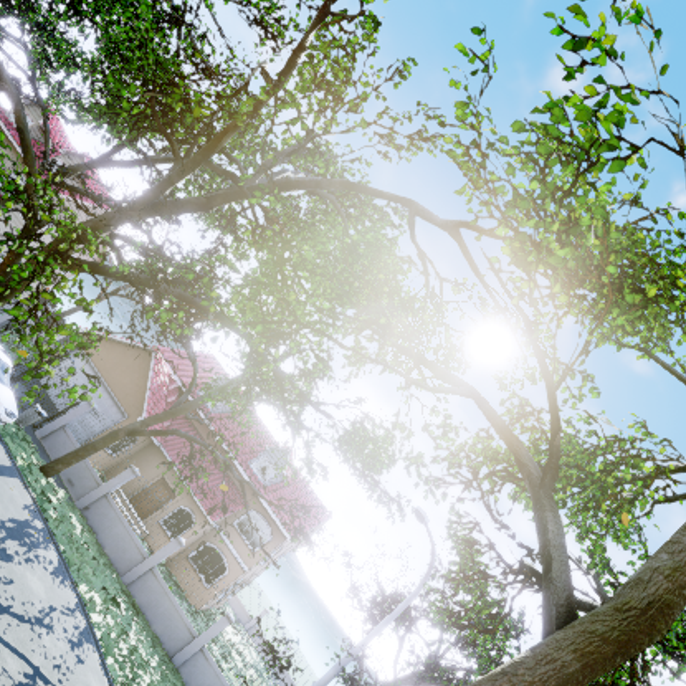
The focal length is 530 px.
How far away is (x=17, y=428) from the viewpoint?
22301 mm

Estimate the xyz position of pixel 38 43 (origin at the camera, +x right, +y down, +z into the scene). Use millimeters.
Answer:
(-11679, -11692, 22304)

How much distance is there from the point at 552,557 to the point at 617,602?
844 mm

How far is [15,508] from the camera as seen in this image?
16.9 metres

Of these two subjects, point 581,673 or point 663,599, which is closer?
point 581,673

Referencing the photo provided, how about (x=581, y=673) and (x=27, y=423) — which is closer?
(x=581, y=673)

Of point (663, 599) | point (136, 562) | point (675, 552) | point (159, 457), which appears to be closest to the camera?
point (663, 599)

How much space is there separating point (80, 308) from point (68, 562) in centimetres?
3460

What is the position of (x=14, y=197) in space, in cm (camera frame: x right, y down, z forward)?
(-463, -208, 818)

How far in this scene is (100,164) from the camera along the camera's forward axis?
87.9ft

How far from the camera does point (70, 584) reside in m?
16.9

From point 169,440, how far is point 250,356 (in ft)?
72.6

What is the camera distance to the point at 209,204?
41.0ft

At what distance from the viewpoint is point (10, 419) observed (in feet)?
66.2

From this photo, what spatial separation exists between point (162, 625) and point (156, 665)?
107 inches

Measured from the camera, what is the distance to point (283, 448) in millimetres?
34639

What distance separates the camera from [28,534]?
16442 mm

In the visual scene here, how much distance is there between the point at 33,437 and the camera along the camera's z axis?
23.6m

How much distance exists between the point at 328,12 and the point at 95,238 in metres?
5.19

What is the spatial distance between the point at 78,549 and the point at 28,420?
6.01 meters

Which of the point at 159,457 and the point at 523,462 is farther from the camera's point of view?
the point at 159,457

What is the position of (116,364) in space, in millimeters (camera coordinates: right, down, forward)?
(-12047, 1205, 30380)

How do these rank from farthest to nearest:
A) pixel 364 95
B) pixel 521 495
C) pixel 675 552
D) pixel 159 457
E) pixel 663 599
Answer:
pixel 159 457, pixel 364 95, pixel 521 495, pixel 675 552, pixel 663 599
